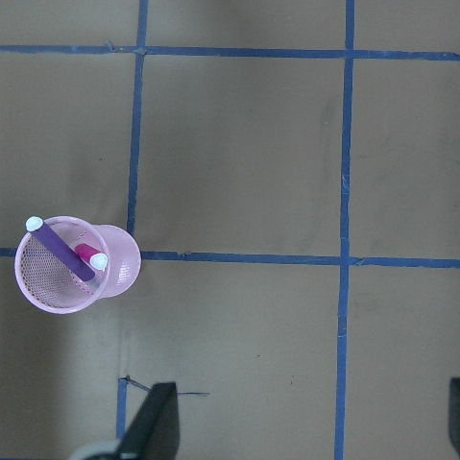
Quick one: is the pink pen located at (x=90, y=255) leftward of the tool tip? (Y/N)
Y
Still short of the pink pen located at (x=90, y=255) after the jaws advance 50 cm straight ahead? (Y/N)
N
